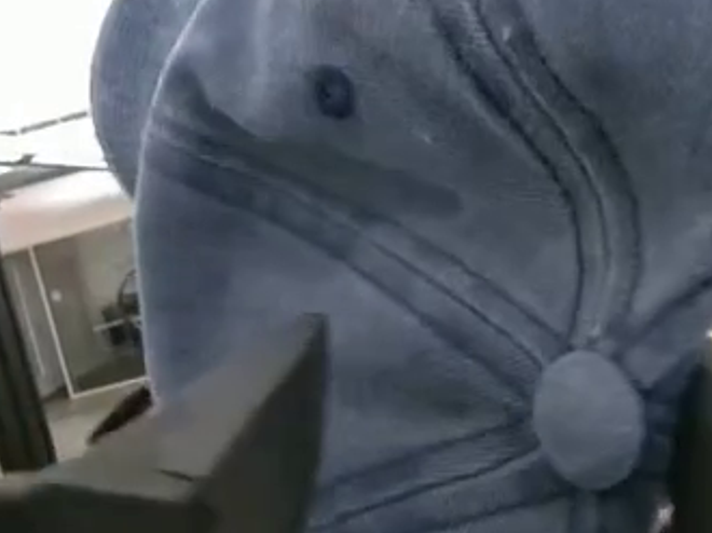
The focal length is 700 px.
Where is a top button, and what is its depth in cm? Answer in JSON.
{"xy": [590, 415], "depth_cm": 8.9}
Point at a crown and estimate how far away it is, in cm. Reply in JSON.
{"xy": [467, 152], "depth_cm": 9.8}
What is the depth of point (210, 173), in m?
0.112
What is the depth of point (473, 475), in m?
0.096
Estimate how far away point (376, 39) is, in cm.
9.7
